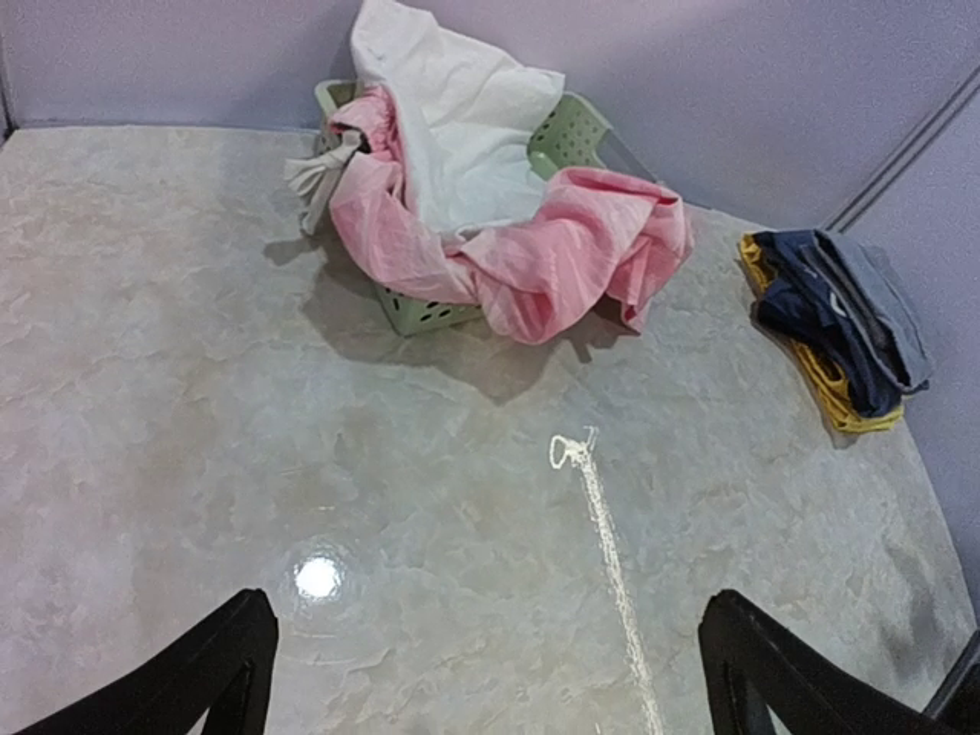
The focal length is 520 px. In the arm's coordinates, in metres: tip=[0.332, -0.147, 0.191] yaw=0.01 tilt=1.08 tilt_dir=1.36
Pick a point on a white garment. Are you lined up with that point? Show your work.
White garment: pixel (460, 123)
Going straight down, the gripper lands at: (348, 651)
Error right in the image ≈ 0.026 m
Error up in the image ≈ 0.416 m
Image right, in the arm's axes = (cos(yaw), sin(yaw)) = (cos(0.01), sin(0.01)) = (1.000, 0.010)
Image up, in the arm's axes = (-sin(yaw), cos(yaw)) = (-0.010, 1.000)
Move = error right · image right + error up · image up = 0.026 · (1.000, 0.010) + 0.416 · (-0.010, 1.000) = (0.022, 0.416) m
New position = tip + move = (0.332, -0.147) + (0.022, 0.416) = (0.354, 0.269) m
Distance to move = √(0.022² + 0.416²) = 0.417 m
Lined up (within 0.02 m)? 0.417 ≥ 0.02, so no
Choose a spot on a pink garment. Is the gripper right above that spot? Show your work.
Pink garment: pixel (521, 253)
Going straight down, the gripper lands at: (348, 651)
Error right in the image ≈ 0.055 m
Error up in the image ≈ 0.205 m
Image right, in the arm's axes = (cos(yaw), sin(yaw)) = (cos(0.01), sin(0.01)) = (1.000, 0.010)
Image up, in the arm's axes = (-sin(yaw), cos(yaw)) = (-0.010, 1.000)
Move = error right · image right + error up · image up = 0.055 · (1.000, 0.010) + 0.205 · (-0.010, 1.000) = (0.053, 0.206) m
New position = tip + move = (0.332, -0.147) + (0.053, 0.206) = (0.385, 0.059) m
Distance to move = √(0.053² + 0.206²) = 0.213 m
Lined up (within 0.02 m)? 0.213 ≥ 0.02, so no
